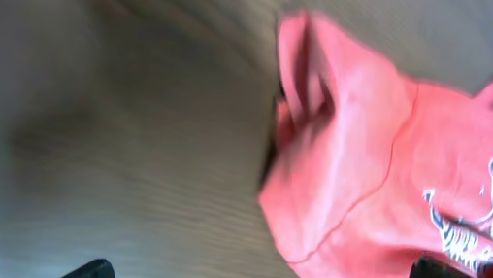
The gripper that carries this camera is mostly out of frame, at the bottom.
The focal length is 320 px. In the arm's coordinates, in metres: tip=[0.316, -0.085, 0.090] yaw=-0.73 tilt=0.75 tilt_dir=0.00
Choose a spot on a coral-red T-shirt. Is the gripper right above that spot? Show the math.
Coral-red T-shirt: at (388, 182)
Where the gripper would land: (160, 224)
Error right in the picture ≈ 0.190 m
Error up in the picture ≈ 0.021 m
Picture right, in the arm's axes = (cos(yaw), sin(yaw)) = (cos(-0.73), sin(-0.73)) = (0.745, -0.667)
Picture up, in the arm's axes = (-sin(yaw), cos(yaw)) = (0.667, 0.745)
Move = error right × picture right + error up × picture up = 0.190 × (0.745, -0.667) + 0.021 × (0.667, 0.745) = (0.156, -0.111) m
New position = tip + move = (0.316, -0.085) + (0.156, -0.111) = (0.472, -0.196) m
Length of the move = √(0.156² + (-0.111)²) = 0.191 m
Lined up (within 0.02 m)? 0.191 ≥ 0.02, so no
